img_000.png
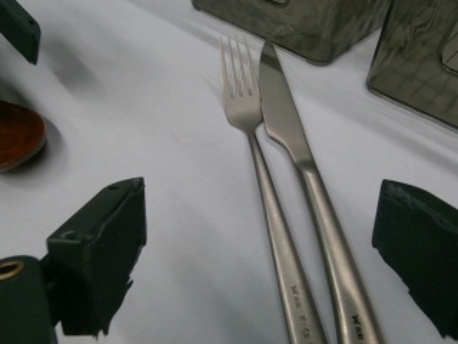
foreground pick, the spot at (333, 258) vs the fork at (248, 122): spot at (333, 258)
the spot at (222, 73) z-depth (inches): 8.5
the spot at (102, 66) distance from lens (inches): 9.2
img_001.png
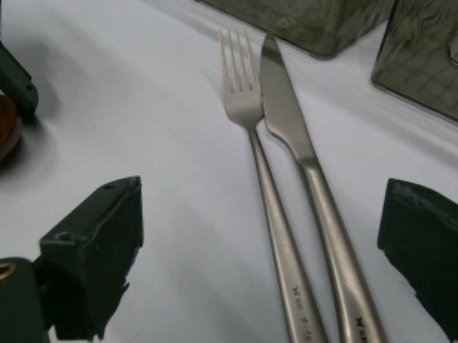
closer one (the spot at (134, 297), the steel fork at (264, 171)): spot at (134, 297)
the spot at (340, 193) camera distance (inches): 5.9
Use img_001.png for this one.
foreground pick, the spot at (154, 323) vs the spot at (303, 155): spot at (154, 323)
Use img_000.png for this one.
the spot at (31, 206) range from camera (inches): 6.2
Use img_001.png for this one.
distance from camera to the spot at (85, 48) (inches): 9.6
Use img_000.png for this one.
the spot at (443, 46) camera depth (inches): 6.0
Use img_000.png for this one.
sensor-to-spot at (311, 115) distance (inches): 7.3
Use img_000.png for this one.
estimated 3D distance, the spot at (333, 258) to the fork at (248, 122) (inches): 3.6
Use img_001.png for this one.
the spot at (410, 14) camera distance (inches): 6.3
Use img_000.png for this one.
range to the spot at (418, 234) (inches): 3.0
